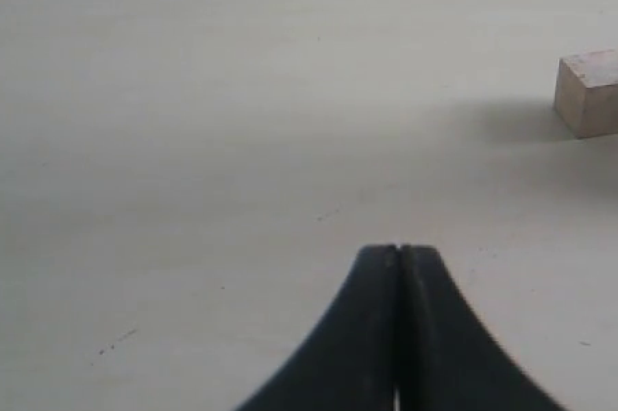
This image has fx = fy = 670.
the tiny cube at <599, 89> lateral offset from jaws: right by 4.8 in
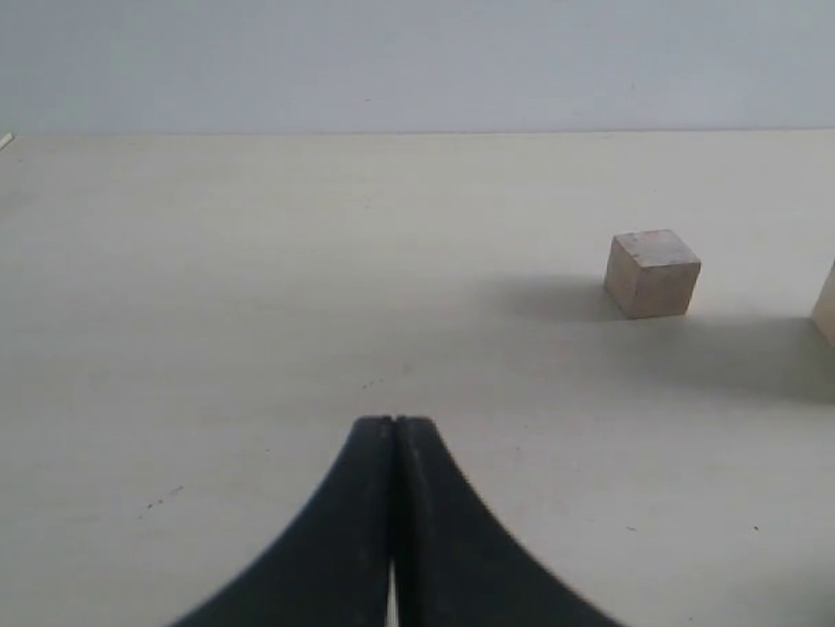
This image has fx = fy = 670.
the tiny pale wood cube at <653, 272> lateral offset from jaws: right by 6.1 in
